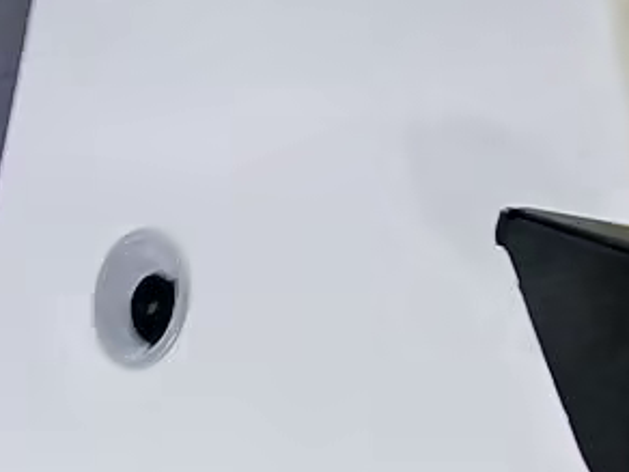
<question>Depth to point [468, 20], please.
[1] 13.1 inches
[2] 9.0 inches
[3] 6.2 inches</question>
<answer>[2]</answer>
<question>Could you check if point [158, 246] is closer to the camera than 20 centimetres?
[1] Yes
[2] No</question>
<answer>[2]</answer>
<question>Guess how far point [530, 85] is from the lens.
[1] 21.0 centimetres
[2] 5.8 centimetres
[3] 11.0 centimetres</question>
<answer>[1]</answer>
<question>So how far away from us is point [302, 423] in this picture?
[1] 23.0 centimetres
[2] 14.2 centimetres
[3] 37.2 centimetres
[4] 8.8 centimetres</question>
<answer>[1]</answer>
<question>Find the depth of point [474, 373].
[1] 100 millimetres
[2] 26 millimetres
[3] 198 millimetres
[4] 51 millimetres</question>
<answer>[3]</answer>
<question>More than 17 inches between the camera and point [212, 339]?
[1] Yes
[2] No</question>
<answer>[2]</answer>
